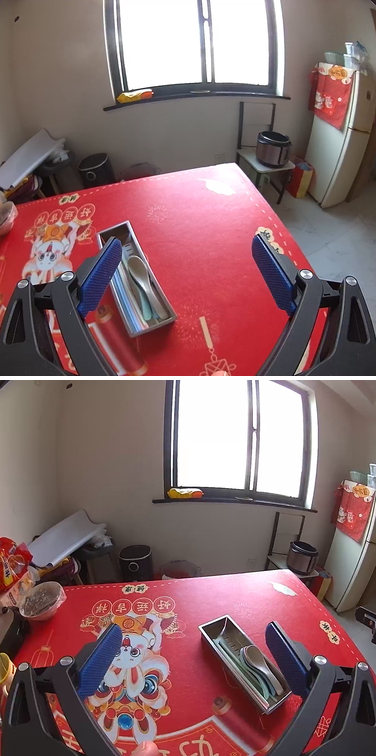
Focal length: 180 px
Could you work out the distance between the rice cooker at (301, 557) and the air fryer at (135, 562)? 1.234 m.
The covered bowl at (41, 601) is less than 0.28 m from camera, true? No.
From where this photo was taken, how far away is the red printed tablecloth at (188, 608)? 0.560 m.
